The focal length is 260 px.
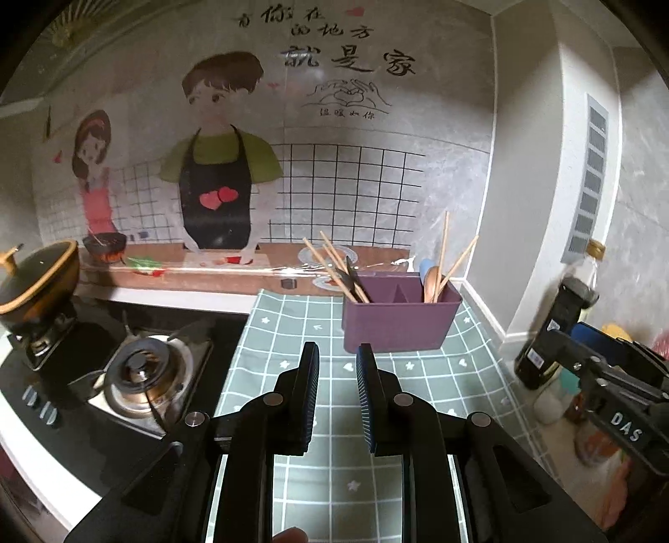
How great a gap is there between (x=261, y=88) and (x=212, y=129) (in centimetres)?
11.9

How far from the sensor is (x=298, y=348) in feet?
1.368

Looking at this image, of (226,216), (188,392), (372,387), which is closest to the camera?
(372,387)

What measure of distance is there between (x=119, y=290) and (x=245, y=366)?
0.488m

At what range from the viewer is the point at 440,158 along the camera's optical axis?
0.412 metres

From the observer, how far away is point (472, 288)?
1.658 feet

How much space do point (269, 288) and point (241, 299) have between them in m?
0.064

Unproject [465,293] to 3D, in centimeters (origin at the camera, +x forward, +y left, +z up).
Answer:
(51.4, -28.4, -2.4)

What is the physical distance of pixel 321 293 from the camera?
54.1 cm

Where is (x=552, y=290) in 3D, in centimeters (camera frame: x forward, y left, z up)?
(32.9, -37.6, -1.3)

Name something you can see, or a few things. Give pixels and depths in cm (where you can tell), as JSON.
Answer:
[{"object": "wooden spoon", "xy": [431, 282], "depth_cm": 40.9}, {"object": "purple utensil holder", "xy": [397, 322], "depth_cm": 37.9}, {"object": "gas stove", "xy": [142, 376], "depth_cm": 28.5}, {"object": "green checked mat", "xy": [293, 334], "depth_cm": 44.7}, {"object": "lidded pot", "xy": [38, 276]}]

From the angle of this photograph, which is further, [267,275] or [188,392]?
[267,275]

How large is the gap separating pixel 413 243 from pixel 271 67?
1.445 ft

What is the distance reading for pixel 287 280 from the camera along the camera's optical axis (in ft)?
1.730

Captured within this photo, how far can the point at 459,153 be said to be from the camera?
1.326 feet

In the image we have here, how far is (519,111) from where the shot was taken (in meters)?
0.282

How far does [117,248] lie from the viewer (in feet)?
1.601
